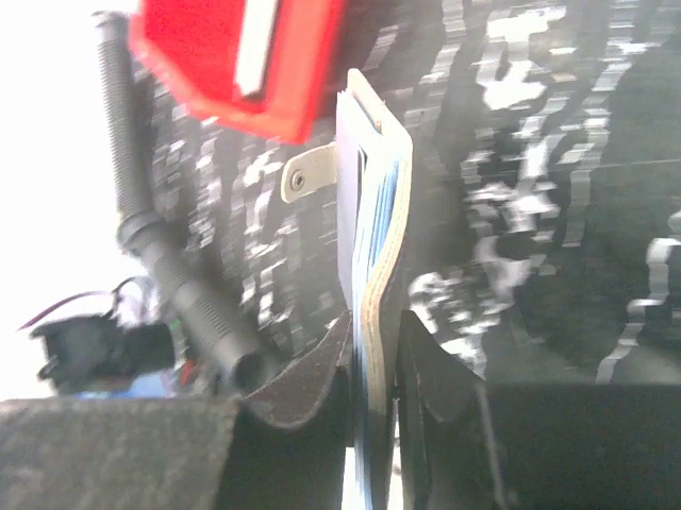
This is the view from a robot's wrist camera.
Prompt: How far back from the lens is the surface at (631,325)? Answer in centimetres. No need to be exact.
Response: Approximately 17 centimetres.

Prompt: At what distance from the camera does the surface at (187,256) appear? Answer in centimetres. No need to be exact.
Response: Approximately 53 centimetres.

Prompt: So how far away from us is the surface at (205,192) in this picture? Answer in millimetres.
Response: Approximately 499 millimetres.

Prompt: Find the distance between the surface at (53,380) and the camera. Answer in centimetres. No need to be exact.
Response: Approximately 48 centimetres.

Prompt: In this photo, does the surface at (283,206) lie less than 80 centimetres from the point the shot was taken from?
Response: Yes.

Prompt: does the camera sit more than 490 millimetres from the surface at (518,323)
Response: No.

